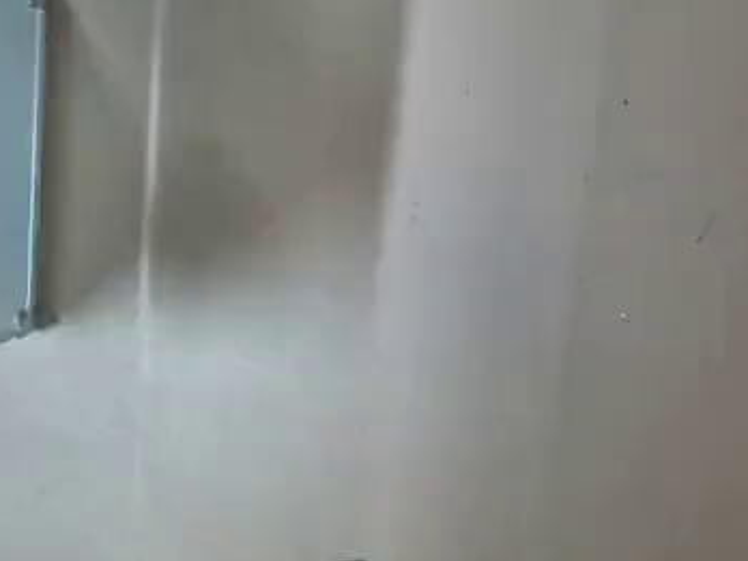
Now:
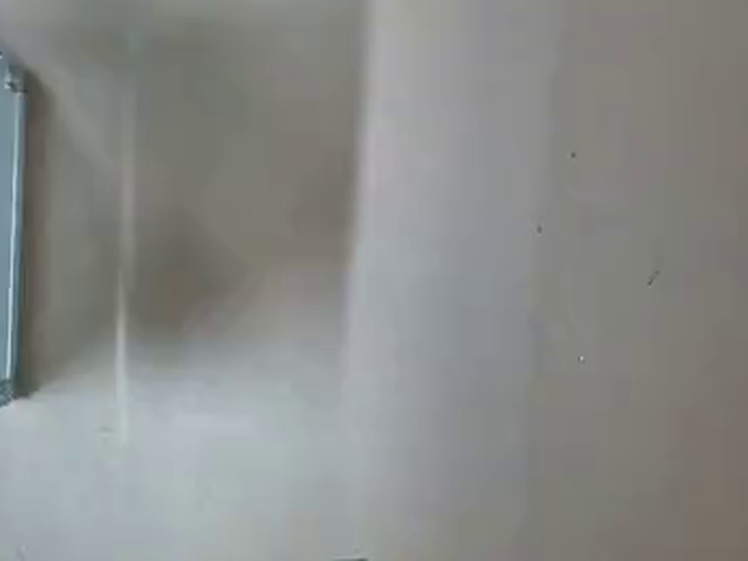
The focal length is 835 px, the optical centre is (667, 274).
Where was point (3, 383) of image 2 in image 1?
[23, 314]
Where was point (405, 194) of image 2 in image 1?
[444, 136]
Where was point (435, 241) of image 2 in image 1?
[474, 187]
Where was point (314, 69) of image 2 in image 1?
out of view
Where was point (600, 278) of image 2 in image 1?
[646, 233]
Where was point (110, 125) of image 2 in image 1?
[135, 48]
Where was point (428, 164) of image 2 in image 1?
[470, 105]
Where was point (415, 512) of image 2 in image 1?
[443, 465]
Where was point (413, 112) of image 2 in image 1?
[456, 49]
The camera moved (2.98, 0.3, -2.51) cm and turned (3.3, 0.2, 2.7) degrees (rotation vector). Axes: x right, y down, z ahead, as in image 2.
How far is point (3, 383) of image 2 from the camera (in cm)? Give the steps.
In image 1: (23, 314)
Lens distortion: too large to triangulate
Estimated depth ≈ 58.6 cm
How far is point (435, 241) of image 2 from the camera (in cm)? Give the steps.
In image 1: (474, 187)
Lens distortion: small
Without the rotation = (474, 187) rotated by (-3.3, -0.2, -2.7) degrees = (469, 245)
Disparity in x = 469 - 435 = 34 px
Pixels from centre = 469 - 667 = -198 px
Depth = (focal length * move right - pixels from centre * move ahead) / disparity = (835 * 2.98 - (-198) * (-2.51)) / 34 = (2488.3 - 496.98) / 34 = 1991.32 / 34 = 58.6 cm
